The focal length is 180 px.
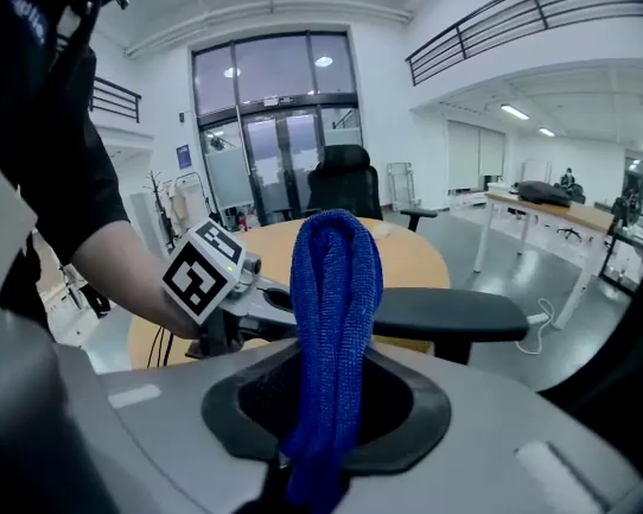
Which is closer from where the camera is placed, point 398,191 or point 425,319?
point 425,319

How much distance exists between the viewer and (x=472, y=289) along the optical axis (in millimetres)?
1290

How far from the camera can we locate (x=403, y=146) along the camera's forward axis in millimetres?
3509

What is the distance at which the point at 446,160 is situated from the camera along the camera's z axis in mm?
3766

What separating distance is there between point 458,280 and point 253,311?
6.143ft

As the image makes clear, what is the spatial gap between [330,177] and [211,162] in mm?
3659

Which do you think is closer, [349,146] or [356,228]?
[356,228]

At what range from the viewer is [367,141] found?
3.408 m

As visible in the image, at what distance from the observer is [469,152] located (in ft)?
12.408

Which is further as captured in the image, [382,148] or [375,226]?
[382,148]

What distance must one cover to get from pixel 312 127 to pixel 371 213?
3394mm

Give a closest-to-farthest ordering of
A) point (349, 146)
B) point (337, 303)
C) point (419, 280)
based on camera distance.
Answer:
point (337, 303) → point (419, 280) → point (349, 146)

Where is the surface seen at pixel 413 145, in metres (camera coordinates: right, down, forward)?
(2.176, -2.660, 3.516)

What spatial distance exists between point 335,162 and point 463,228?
2850 mm

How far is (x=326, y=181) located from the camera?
107.4 centimetres

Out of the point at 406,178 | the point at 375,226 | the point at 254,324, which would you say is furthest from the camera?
the point at 406,178

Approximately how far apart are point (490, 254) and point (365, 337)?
102.28 inches

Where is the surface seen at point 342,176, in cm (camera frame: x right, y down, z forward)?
(13.2, -52.5, 109.3)

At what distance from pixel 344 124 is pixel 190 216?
3925 mm

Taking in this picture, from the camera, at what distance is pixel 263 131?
10.680 ft

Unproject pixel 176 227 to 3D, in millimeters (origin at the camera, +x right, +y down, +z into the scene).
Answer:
(-2989, -580, 3100)

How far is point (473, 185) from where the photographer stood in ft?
14.013

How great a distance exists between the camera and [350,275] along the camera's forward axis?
0.305 feet
